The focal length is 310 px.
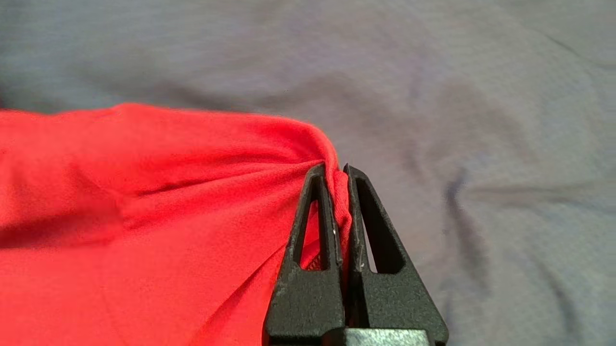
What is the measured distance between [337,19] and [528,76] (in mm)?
163

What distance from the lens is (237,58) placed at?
0.187m

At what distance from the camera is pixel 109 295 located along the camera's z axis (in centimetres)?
13.8

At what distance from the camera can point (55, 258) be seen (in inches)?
5.51

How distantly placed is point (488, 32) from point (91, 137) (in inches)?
10.89

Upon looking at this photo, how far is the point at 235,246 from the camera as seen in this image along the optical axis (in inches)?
5.58

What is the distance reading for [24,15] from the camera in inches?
6.19

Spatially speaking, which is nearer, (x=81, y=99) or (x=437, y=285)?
(x=81, y=99)

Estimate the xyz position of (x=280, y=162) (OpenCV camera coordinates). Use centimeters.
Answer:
(-1.4, -0.6, 15.2)

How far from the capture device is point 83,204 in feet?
0.455

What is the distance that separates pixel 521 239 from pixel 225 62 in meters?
0.241

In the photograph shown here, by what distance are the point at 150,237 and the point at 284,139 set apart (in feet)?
0.253

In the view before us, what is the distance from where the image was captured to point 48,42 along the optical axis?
0.159m

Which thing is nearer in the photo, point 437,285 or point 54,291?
point 54,291

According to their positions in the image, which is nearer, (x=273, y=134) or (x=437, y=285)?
(x=273, y=134)

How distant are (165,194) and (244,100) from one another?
0.073 metres

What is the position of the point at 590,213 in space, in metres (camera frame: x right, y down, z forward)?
(0.226, 0.031, 0.244)

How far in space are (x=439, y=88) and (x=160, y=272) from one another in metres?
0.206

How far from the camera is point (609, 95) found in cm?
26.5

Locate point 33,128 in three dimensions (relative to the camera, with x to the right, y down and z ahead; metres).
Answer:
(-0.127, -0.022, 0.142)

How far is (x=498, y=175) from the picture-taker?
0.225 metres
